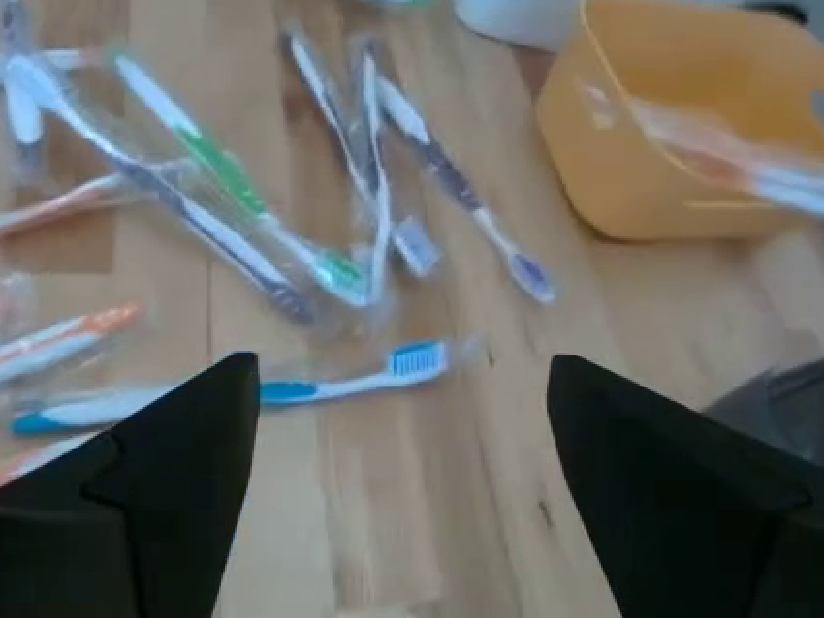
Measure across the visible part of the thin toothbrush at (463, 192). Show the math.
True size ≈ 16.4 cm
Edge pixels: (378, 85), (549, 300)
Apparent size = √((549 - 378)² + (300 - 85)²) = 275 px
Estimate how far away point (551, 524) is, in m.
0.281
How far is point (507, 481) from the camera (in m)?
0.286
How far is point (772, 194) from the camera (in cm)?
36.4
